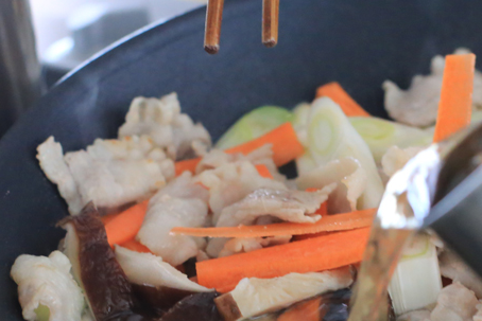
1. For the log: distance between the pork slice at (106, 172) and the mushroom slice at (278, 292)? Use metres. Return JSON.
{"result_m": 0.075}
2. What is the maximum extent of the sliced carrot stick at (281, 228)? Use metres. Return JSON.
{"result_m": 0.060}
